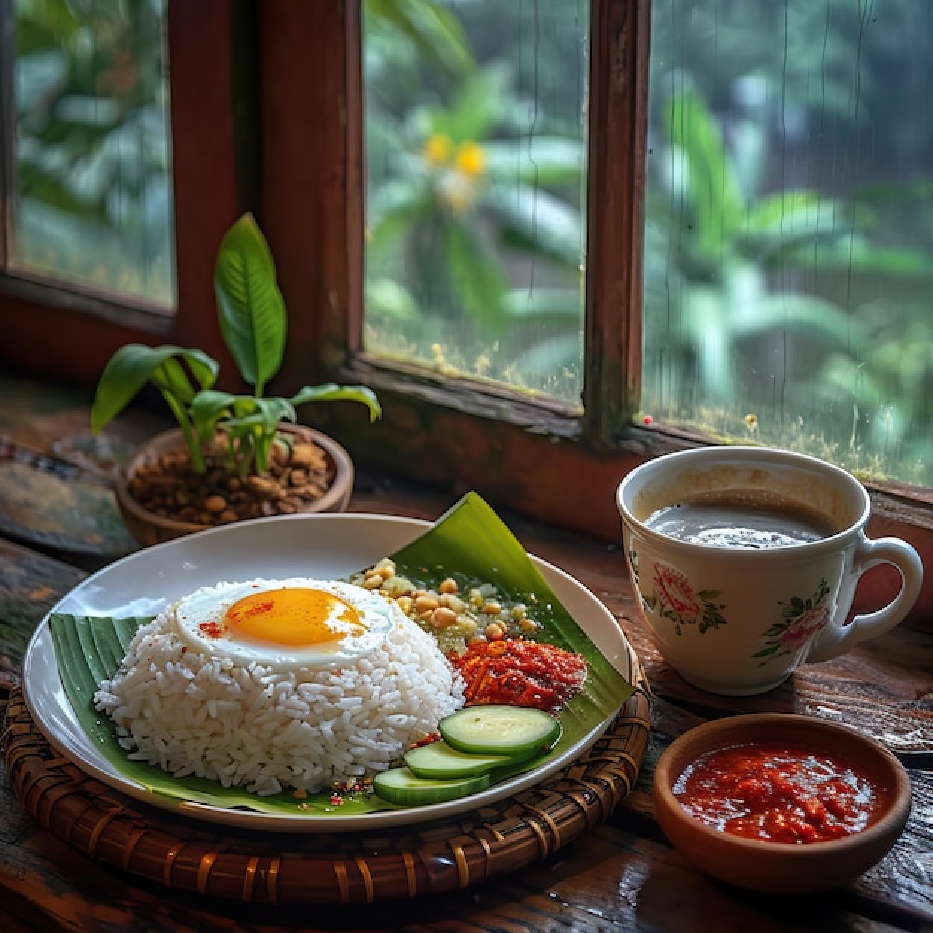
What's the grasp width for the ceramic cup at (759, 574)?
10.0 centimeters.

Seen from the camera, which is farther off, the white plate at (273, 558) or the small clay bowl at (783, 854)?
The white plate.

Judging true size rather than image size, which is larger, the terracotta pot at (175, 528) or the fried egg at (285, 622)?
The terracotta pot.

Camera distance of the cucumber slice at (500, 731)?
84.2 centimeters.

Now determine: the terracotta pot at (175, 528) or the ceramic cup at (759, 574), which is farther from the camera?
The terracotta pot.

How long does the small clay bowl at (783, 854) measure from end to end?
9.1 centimeters.

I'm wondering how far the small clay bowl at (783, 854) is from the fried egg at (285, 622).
22.5 centimeters.

